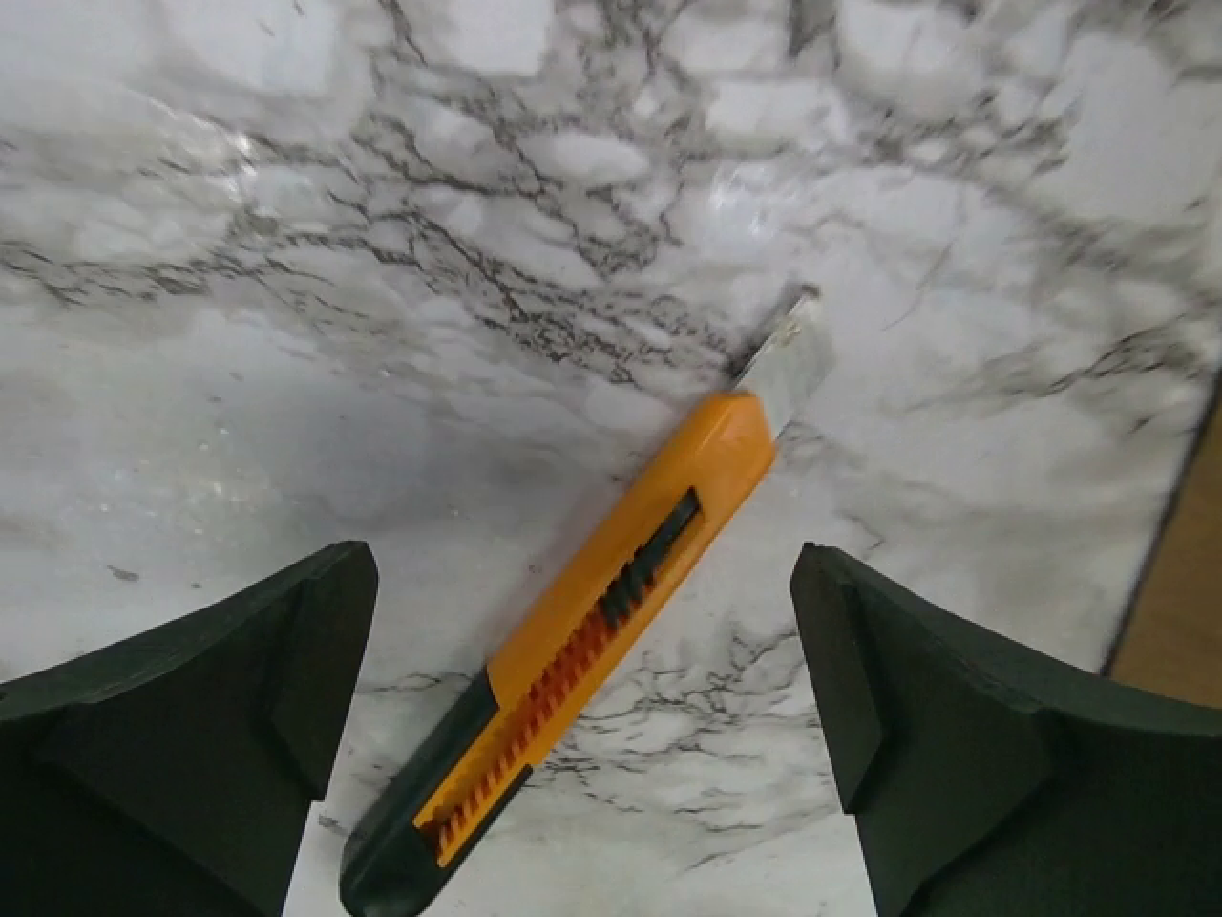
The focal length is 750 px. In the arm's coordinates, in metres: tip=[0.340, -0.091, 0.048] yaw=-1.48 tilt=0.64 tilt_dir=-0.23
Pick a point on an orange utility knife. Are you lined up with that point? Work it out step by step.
Orange utility knife: at (531, 688)
Spot straight below the gripper: (558, 510)
Offset right in the image ≈ -0.009 m
Offset up in the image ≈ -0.041 m
Image right, in the arm's axes = (cos(yaw), sin(yaw)) = (cos(-1.48), sin(-1.48)) = (0.091, -0.996)
Image up, in the arm's axes = (-sin(yaw), cos(yaw)) = (0.996, 0.091)
Move = offset right × image right + offset up × image up = -0.009 × (0.091, -0.996) + (-0.041) × (0.996, 0.091) = (-0.042, 0.005) m
Target = tip + move = (0.340, -0.091) + (-0.042, 0.005) = (0.298, -0.086) m
Distance to move = √((-0.042)² + 0.005²) = 0.042 m
Lined up (within 0.02 m)? 0.042 ≥ 0.02, so no
